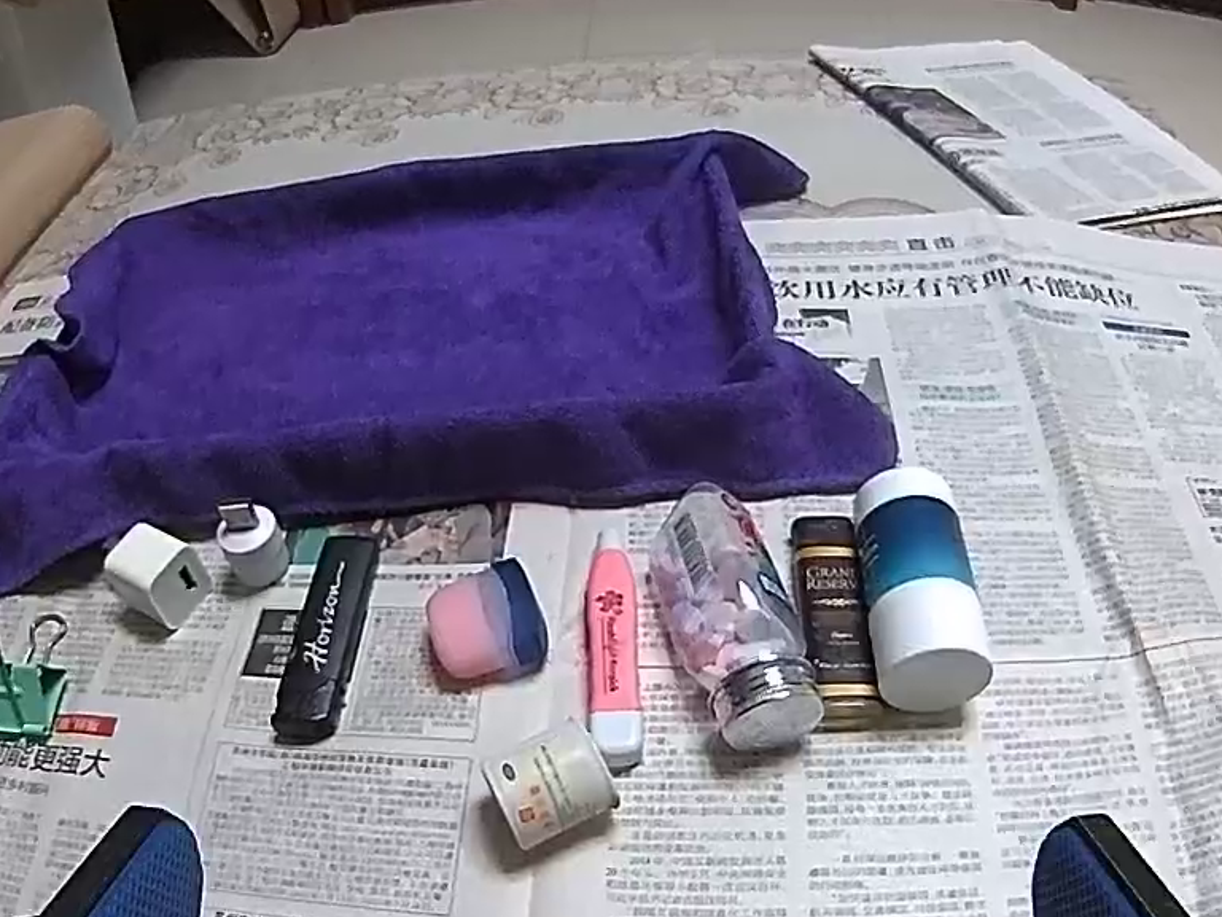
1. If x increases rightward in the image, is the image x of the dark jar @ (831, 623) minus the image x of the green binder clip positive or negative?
Positive
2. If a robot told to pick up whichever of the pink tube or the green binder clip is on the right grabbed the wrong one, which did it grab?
The green binder clip
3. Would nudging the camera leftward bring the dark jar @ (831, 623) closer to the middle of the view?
No
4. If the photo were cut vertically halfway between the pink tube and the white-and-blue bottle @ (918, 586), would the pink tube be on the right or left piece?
Left
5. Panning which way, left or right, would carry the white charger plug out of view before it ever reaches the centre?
Right
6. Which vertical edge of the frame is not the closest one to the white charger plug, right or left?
Right
